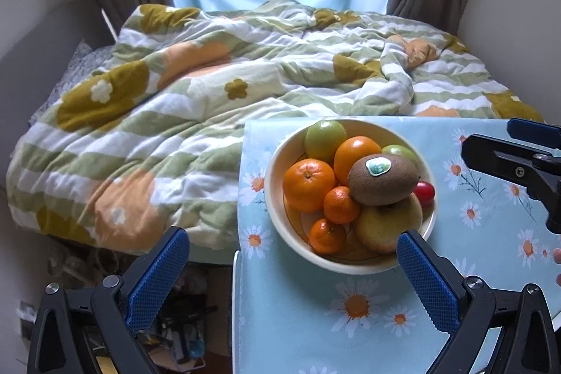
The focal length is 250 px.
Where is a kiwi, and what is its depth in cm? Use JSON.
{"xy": [381, 178], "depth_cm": 19.8}
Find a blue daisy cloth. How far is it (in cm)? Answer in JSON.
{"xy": [328, 344], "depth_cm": 19.1}
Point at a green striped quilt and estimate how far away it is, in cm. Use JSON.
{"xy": [136, 153], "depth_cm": 56.0}
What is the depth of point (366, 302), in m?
0.218
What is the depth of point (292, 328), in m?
0.202
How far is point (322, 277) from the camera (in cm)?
23.6
